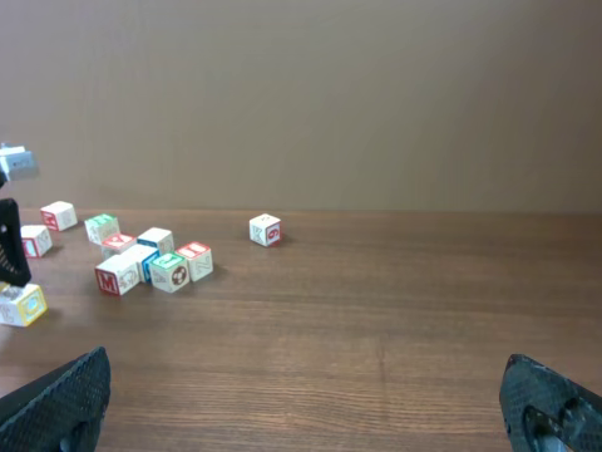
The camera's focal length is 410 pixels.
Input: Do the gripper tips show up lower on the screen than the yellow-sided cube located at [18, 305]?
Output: Yes.
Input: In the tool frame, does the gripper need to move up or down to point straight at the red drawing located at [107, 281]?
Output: Down.
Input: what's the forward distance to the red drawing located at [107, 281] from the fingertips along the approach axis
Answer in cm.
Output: Roughly 29.1 cm.
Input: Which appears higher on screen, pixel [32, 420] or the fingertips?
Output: The fingertips.
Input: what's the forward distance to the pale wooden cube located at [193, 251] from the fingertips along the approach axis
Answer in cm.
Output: Roughly 33.0 cm.
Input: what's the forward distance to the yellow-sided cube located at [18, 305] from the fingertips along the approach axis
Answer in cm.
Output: Roughly 23.6 cm.
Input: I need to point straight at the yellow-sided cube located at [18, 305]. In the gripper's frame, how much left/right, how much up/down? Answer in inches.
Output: Left by 10.6 in, down by 6.0 in.
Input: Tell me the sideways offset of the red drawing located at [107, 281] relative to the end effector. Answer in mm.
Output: Left by 212 mm.
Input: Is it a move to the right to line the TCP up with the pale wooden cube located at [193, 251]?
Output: No.
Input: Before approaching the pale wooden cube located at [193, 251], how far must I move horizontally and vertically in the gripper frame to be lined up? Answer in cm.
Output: Left by 12.8 cm, down by 14.6 cm.
